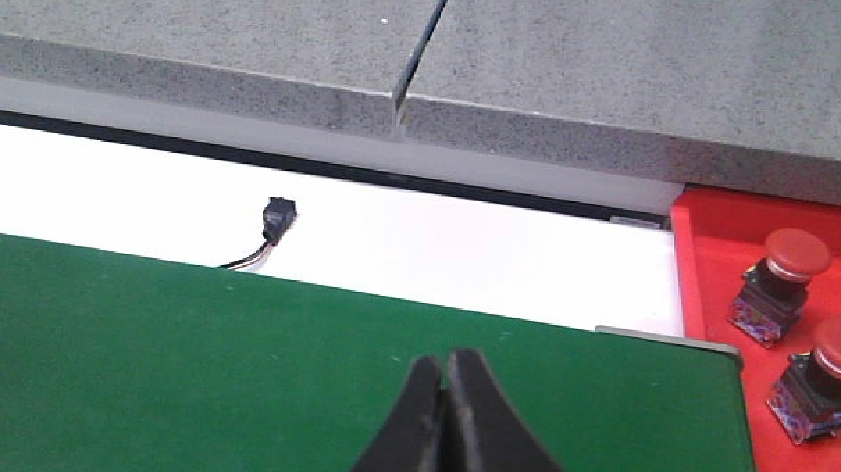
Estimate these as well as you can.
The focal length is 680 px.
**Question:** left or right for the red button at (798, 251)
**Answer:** That's right.

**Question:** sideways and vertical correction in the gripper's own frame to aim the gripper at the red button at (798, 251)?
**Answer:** In the gripper frame, pointing the fingers straight at the red button at (798, 251) calls for a shift of 21.1 cm to the right and 9.2 cm down.

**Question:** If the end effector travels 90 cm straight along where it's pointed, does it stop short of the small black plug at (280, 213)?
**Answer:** no

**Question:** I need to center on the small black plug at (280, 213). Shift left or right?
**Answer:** Going by the photo, left.

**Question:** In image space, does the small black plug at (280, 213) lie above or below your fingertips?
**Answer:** The small black plug at (280, 213) appears above the fingertips in the camera image.

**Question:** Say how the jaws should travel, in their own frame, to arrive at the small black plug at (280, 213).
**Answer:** It's 12.7 cm to the left, 10.4 cm down and 38.6 cm forward in the gripper's frame.

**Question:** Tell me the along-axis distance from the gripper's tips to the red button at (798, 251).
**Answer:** Estimated 28.7 cm.

